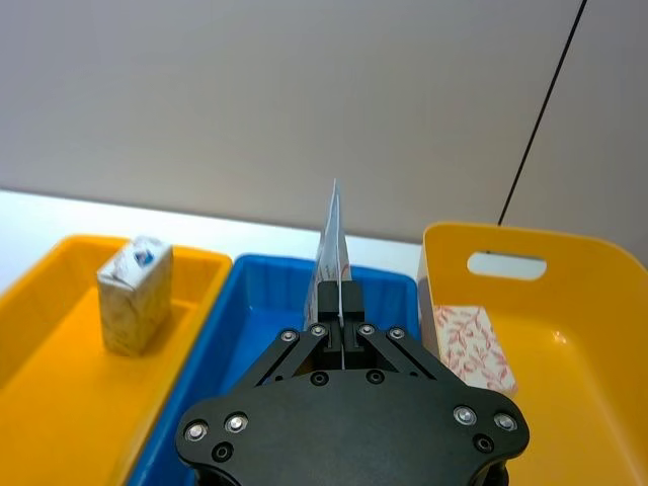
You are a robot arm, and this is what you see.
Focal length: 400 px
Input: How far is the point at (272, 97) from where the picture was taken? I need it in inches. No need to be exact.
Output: Maybe 18 inches.
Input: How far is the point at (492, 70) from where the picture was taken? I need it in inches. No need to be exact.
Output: Around 17 inches.
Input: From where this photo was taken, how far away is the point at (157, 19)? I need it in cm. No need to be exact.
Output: About 43 centimetres from the camera.
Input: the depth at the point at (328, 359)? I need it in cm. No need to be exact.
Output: It's about 15 centimetres away.
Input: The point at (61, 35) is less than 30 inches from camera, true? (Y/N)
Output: Y
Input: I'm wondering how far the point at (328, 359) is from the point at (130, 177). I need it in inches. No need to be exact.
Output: Approximately 20 inches.
